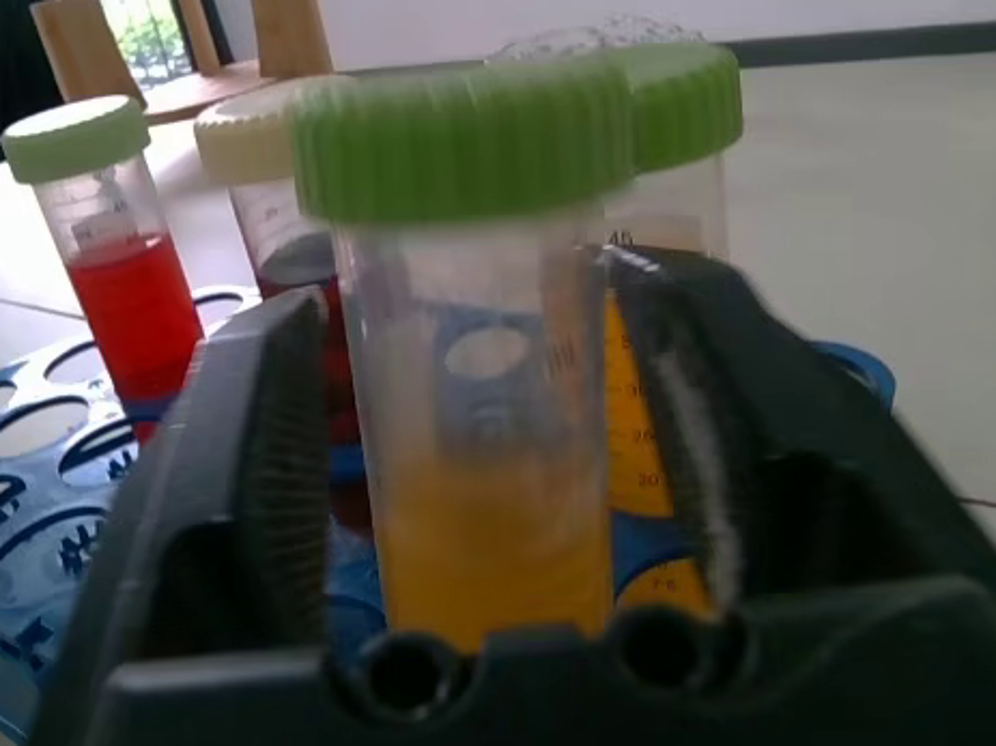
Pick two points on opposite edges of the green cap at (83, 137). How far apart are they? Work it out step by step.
Actual span ≈ 3.5 cm
Opposite edges: (7, 156), (145, 122)
Apparent span = √((145 − 7)² + (156 − 122)²) = 142 px
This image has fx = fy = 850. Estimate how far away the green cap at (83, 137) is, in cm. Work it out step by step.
Distance = focal length × actual span ÷ apparent span = 850 × 3.5 ÷ 142 = 21.0 cm
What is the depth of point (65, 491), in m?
0.194
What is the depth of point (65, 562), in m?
0.172
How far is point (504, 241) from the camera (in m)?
0.087
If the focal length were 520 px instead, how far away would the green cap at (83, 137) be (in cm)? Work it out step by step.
Distance = focal length × actual span ÷ apparent span = 520 × 3.5 ÷ 142 = 12.8 cm
